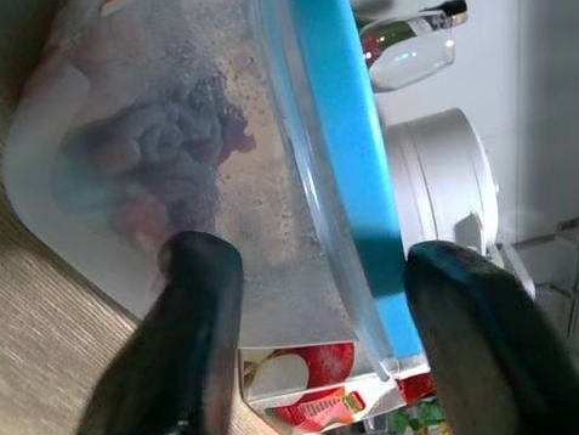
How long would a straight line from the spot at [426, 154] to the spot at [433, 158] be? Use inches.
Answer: 0.4 inches
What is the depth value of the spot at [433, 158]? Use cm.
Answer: 56.0 centimeters
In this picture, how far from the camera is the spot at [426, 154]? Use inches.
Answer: 22.2 inches
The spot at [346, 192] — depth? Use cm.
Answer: 9.7 centimeters
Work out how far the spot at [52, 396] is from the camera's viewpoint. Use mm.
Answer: 158 millimeters
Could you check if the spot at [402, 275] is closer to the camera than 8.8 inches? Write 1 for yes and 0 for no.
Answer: 1
